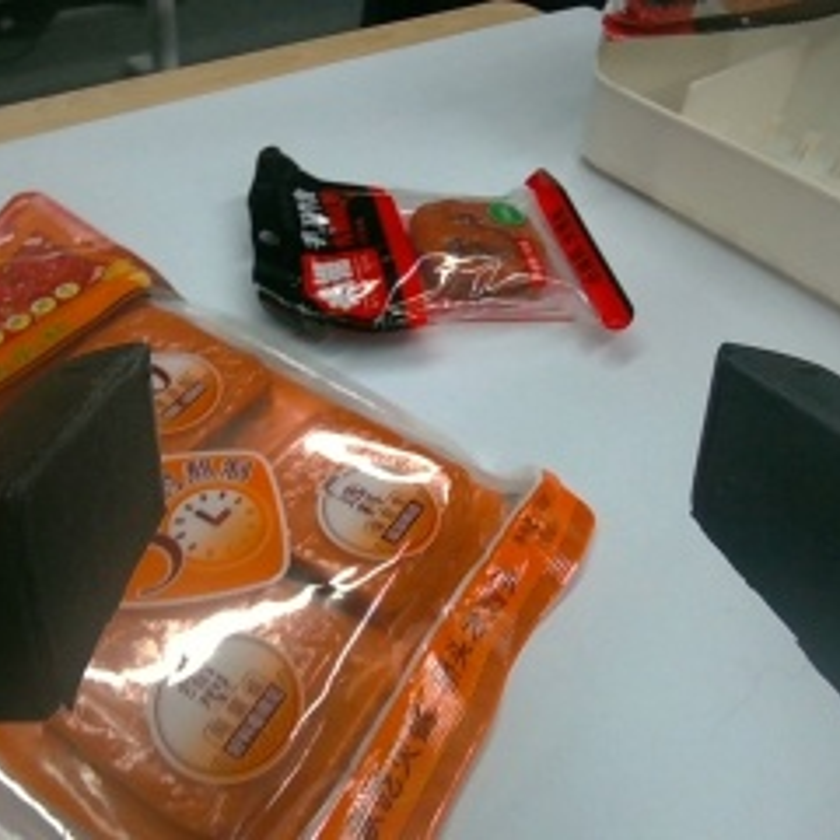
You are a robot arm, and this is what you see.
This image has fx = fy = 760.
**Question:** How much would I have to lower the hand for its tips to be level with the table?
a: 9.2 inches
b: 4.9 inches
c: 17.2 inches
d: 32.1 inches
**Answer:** b

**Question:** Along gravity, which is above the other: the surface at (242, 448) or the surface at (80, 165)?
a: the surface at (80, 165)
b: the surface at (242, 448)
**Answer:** b

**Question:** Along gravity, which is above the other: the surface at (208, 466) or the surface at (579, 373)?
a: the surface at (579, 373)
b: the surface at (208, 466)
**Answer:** b

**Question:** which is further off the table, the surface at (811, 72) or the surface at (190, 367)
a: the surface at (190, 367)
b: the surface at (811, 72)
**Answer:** b

